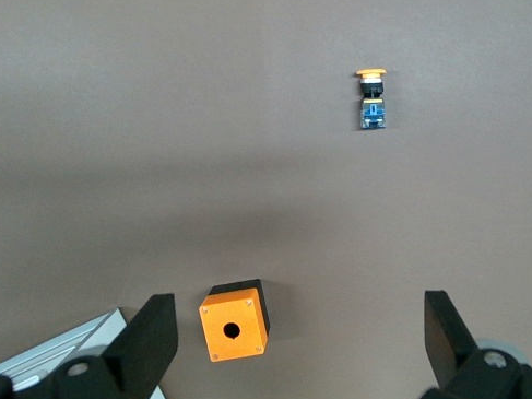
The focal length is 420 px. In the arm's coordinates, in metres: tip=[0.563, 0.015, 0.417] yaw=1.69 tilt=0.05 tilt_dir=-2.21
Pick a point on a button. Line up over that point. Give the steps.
Button: pixel (371, 98)
Going straight down, the gripper lands at: (327, 163)
Offset right in the image ≈ 0.059 m
Offset up in the image ≈ 0.087 m
Image right, in the arm's axes = (cos(yaw), sin(yaw)) = (cos(1.69), sin(1.69)) = (-0.119, 0.993)
Image up, in the arm's axes = (-sin(yaw), cos(yaw)) = (-0.993, -0.119)
Move = offset right × image right + offset up × image up = 0.059 × (-0.119, 0.993) + 0.087 × (-0.993, -0.119) = (-0.093, 0.048) m
Goal = tip + move = (0.563, 0.015) + (-0.093, 0.048) = (0.470, 0.063) m
Distance to move = √((-0.093)² + 0.048²) = 0.105 m
Lined up already (within 0.02 m)? 0.105 ≥ 0.02, so no
